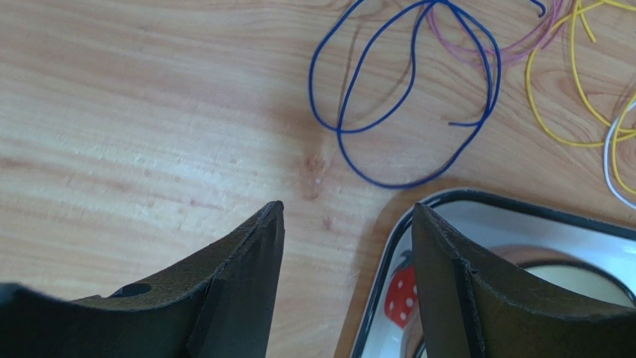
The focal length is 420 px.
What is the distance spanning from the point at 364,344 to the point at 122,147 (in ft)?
0.581

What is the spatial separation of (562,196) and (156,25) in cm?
25.7

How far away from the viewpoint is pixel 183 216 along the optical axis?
23.8 cm

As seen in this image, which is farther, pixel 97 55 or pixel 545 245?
pixel 545 245

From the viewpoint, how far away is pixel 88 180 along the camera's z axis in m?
0.230

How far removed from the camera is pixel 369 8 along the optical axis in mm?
218

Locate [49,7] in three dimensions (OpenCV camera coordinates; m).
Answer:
(-0.131, -0.084, 0.209)

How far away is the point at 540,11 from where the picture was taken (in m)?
0.224

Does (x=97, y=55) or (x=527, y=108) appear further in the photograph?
(x=527, y=108)

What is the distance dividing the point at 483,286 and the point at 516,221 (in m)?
0.186

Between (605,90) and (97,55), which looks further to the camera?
(605,90)

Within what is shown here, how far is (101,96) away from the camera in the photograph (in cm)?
22.0

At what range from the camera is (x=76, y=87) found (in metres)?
0.219

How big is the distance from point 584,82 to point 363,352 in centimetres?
21.2

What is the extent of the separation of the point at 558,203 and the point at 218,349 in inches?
9.61

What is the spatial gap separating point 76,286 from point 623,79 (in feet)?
1.127

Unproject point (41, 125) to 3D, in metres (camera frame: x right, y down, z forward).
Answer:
(-0.141, -0.028, 0.222)

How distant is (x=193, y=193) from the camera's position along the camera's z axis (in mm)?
235

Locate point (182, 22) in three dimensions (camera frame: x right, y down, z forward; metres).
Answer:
(-0.069, -0.080, 0.214)

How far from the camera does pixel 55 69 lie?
0.708 ft

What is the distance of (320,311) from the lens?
25.8cm
